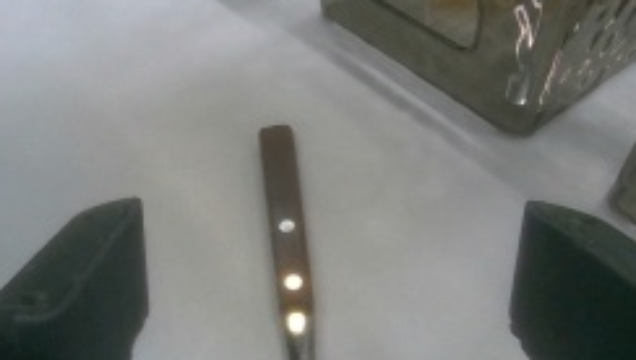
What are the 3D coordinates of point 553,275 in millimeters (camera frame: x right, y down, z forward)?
(36, 15, 90)

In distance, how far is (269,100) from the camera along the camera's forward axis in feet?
0.976

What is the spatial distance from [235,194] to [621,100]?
19.4 cm

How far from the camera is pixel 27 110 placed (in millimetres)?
299

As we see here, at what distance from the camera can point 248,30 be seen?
34.1 cm

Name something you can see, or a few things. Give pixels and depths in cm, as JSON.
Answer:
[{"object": "fork", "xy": [301, 324], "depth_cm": 21.3}]

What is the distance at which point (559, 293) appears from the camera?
8.8cm

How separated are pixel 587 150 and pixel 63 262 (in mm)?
250

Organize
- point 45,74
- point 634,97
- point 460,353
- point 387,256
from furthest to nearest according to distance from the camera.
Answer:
point 45,74, point 634,97, point 387,256, point 460,353

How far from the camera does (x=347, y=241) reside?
238mm

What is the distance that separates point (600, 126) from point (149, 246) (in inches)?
8.50

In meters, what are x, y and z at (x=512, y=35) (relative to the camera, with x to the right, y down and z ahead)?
(0.079, -0.059, 0.240)

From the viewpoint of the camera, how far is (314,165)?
26.7cm

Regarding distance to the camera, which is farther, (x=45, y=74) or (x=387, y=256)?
(x=45, y=74)

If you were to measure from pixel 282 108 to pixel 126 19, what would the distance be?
13.6 centimetres

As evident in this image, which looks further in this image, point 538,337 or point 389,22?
point 389,22

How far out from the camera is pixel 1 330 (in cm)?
6.3

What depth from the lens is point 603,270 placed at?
3.12 inches
